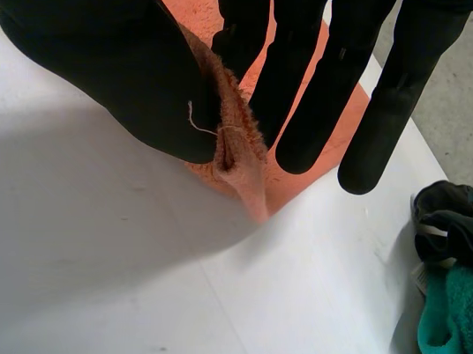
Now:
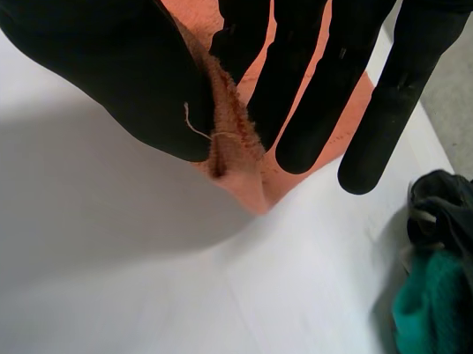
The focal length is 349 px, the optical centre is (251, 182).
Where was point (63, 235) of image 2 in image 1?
[30, 293]
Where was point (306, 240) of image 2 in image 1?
[316, 269]
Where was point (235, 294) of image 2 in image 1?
[244, 342]
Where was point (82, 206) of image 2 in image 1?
[55, 254]
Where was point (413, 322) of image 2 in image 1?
[443, 353]
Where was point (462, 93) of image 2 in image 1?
[450, 102]
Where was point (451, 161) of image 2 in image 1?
[445, 171]
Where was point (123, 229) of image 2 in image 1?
[107, 277]
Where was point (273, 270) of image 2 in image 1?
[284, 308]
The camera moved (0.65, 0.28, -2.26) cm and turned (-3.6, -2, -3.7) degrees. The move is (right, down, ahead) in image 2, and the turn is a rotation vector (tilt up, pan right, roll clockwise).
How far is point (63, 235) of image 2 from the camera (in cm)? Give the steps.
Same point in image 1: (30, 293)
Lens distortion: small
Corrected for the turn = (30, 293) rotated by (3.6, 2, 3.7) degrees = (44, 254)
Disparity in x = 44 - 63 = -19 px
Pixels from centre = 44 - 251 = -207 px
Depth = (focal length · move right - pixels from centre · move ahead) / disparity = (349 · 0.65 - (-207) · (-2.26)) / (-19) = (226.85 - 467.82) / (-19) = -240.97 / (-19) = 12.7 cm
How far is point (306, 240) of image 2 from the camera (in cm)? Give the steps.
Same point in image 1: (316, 269)
Lens distortion: small
Corrected for the turn = (316, 269) rotated by (3.6, 2, 3.7) degrees = (323, 251)
Disparity in x = 323 - 306 = 17 px
Pixels from centre = 323 - 251 = 72 px
Depth = (focal length · move right - pixels from centre · move ahead) / disparity = (349 · 0.65 - 72 · (-2.26)) / 17 = (226.85 - (-162.72)) / 17 = 389.57 / 17 = 22.9 cm
